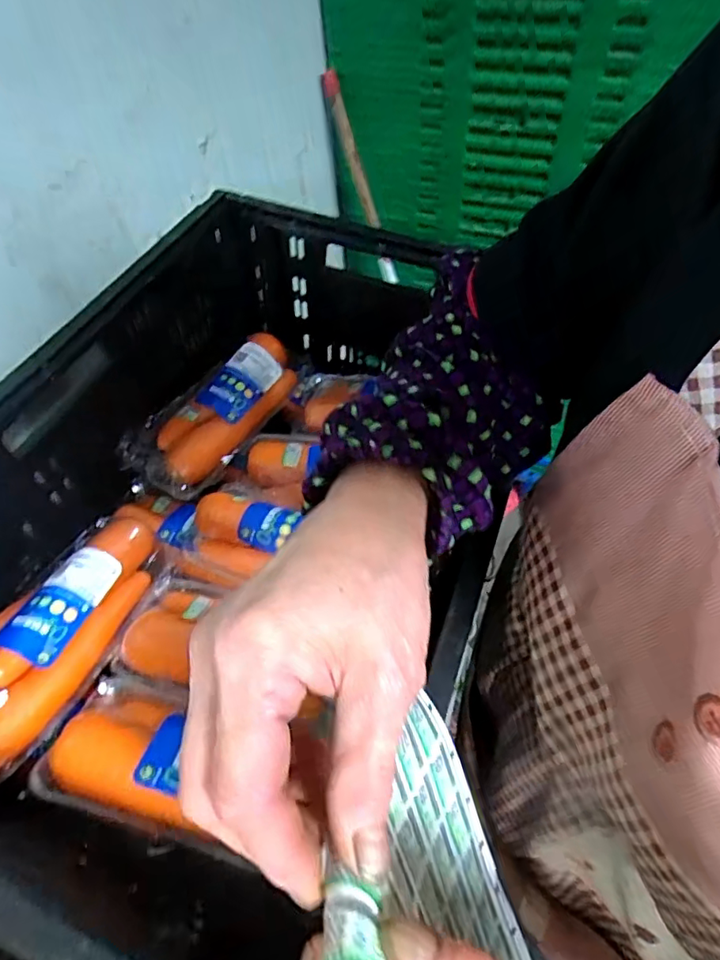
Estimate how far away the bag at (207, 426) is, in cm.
59.1
